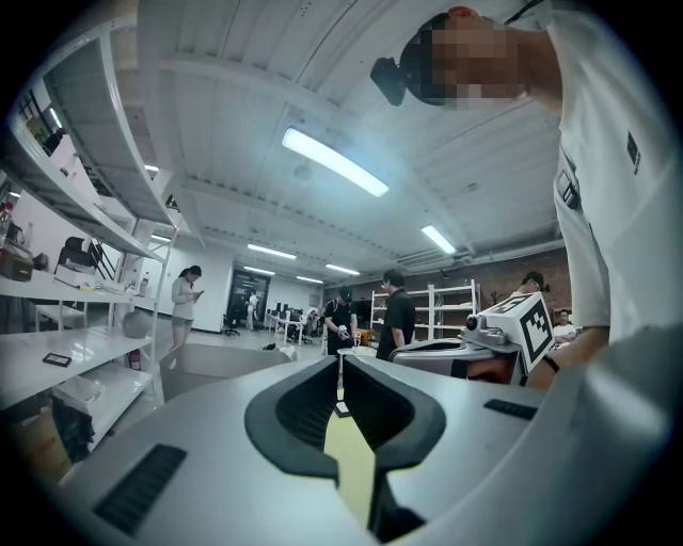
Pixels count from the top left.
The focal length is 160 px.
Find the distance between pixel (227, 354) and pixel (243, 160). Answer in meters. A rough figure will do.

2.4

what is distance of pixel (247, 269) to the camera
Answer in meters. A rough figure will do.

5.3

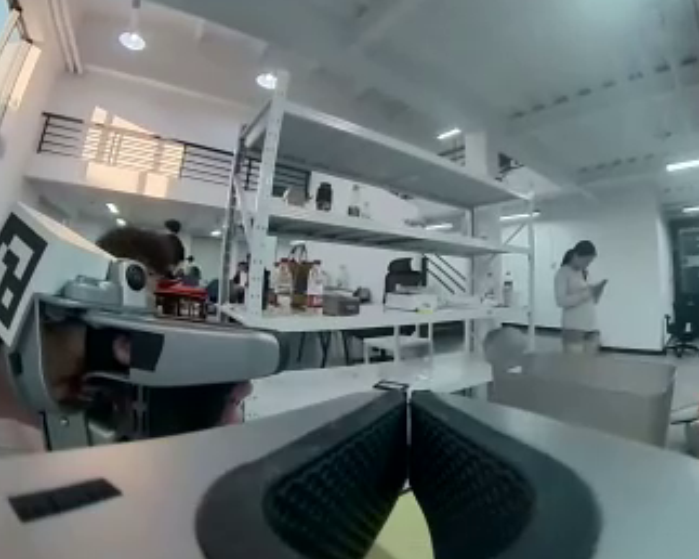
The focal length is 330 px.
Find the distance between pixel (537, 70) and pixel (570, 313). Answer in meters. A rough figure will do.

2.1

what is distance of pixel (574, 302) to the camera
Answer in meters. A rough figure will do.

2.3

